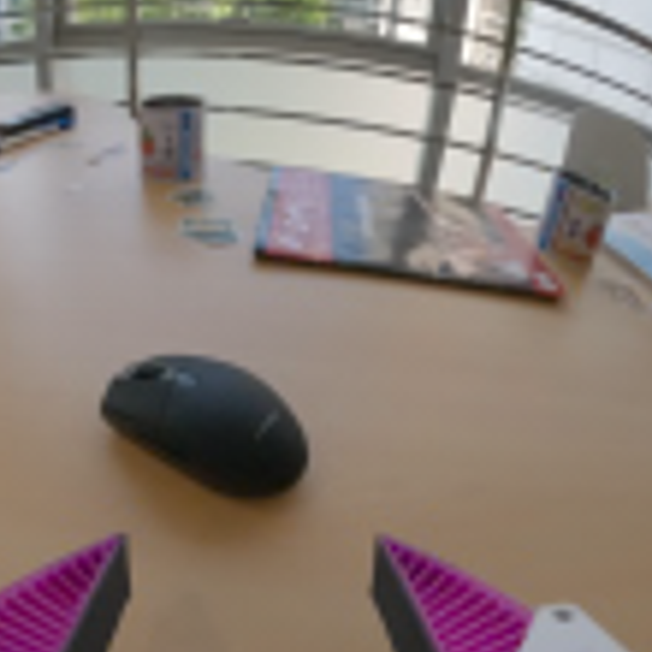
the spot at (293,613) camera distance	0.194 metres
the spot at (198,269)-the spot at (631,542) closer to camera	the spot at (631,542)
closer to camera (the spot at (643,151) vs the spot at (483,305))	the spot at (483,305)
